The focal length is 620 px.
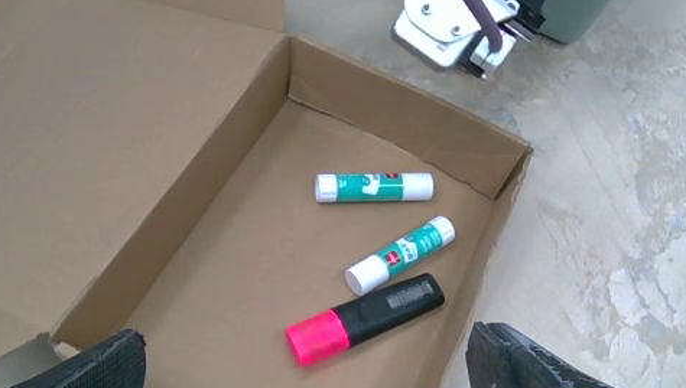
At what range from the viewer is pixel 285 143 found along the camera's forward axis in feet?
1.526

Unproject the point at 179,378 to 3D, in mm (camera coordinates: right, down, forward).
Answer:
(-96, 109, 358)

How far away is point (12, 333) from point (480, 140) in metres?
0.308

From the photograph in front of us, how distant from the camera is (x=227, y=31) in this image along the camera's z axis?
447 mm

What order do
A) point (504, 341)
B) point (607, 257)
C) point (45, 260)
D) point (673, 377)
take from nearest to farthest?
point (504, 341) → point (45, 260) → point (673, 377) → point (607, 257)

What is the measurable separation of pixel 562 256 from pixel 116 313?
30.9 centimetres

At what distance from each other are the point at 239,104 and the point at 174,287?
0.409 feet

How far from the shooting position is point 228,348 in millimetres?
372

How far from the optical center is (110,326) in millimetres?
356

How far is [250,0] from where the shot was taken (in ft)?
1.453

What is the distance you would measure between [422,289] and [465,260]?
0.166 ft

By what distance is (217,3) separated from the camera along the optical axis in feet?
1.489

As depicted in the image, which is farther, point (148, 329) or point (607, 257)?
point (607, 257)

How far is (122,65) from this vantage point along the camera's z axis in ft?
1.415

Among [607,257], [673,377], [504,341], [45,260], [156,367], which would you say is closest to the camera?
[504,341]

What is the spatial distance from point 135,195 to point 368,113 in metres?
0.185

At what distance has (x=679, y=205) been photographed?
0.496 metres

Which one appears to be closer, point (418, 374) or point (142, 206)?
point (142, 206)

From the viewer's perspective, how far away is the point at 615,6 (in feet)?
2.044

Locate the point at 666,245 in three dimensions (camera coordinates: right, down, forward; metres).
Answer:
(0.250, 0.040, 0.472)

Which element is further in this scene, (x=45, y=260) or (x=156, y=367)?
(x=156, y=367)

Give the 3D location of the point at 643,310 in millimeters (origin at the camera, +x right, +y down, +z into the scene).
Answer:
(216, 84, 437)

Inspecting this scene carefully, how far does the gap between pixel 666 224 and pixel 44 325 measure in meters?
0.444
